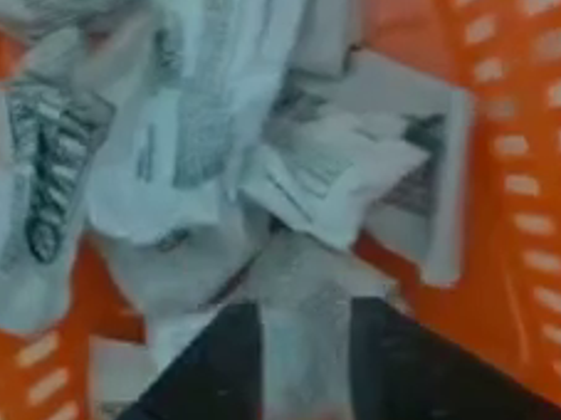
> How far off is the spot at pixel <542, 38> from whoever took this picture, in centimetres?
Roughly 12.0 centimetres.
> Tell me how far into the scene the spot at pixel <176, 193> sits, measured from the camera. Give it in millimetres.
It's about 143 millimetres away.
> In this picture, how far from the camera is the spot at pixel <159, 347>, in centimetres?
Approximately 15.1 centimetres.
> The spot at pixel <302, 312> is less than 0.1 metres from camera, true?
no
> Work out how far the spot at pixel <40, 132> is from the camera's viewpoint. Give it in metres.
Around 0.136 metres.
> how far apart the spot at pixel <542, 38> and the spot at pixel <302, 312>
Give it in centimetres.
I'd say 6.3 centimetres.
